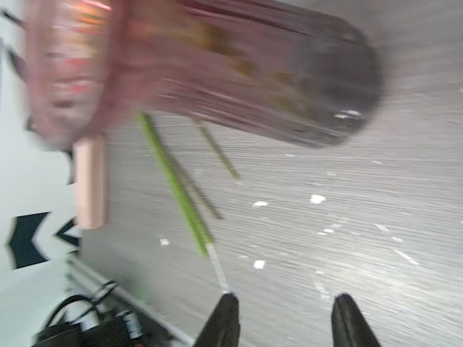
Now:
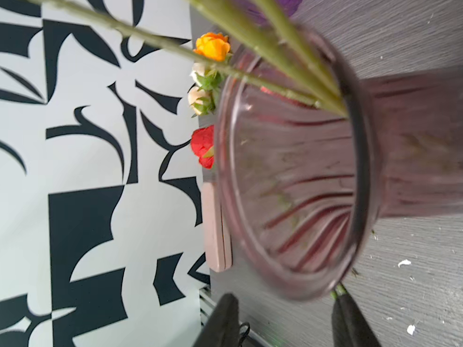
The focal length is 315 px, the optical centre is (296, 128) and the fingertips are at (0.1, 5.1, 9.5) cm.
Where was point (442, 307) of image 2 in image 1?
[284, 240]
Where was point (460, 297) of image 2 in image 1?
[298, 229]
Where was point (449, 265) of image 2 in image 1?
[293, 203]
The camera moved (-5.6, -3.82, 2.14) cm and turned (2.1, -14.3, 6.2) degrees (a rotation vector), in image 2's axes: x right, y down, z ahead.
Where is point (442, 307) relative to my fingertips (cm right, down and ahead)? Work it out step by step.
Same point in image 1: (284, 240)
Lens distortion: small
Without the rotation = (284, 240) rotated by (-2.1, 14.3, -6.2) degrees = (377, 253)
Parallax in x = 377 − 442 = -65 px
Pixels from centre = 377 − 296 = 81 px
Depth = (focal length × move right − pixels from centre × move ahead) / parallax = (315 × (-5.6) − 81 × 2.14) / (-65) = (-1764 − 173.34) / (-65) = -1937.34 / (-65) = 29.8 cm
Right of the camera ≈ 13.9 cm
Down from the camera ≈ 15.9 cm
From the fingertips = (right, down, depth) − fingertips = (13.9, 15.9, 29.8) − (0.1, 5.1, 9.5) = (13.8, 10.8, 20.3) cm
Would closing now pinch that exact spot? no
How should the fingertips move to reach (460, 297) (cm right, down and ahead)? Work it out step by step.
Same point in image 1: (298, 229)
Lens distortion: small
Without the rotation = (298, 229) rotated by (-2.1, 14.3, -6.2) degrees = (391, 241)
Parallax in x = 391 − 460 = -69 px
Pixels from centre = 391 − 296 = 95 px
Depth = (focal length × move right − pixels from centre × move ahead) / parallax = (315 × (-5.6) − 95 × 2.14) / (-69) = (-1764 − 203.3) / (-69) = -1967.3 / (-69) = 28.5 cm
Right of the camera ≈ 15.0 cm
Down from the camera ≈ 14.4 cm
From the fingertips = (right, down, depth) − fingertips = (15.0, 14.4, 28.5) − (0.1, 5.1, 9.5) = (14.9, 9.3, 19.0) cm
Would closing now pinch that exact spot? no
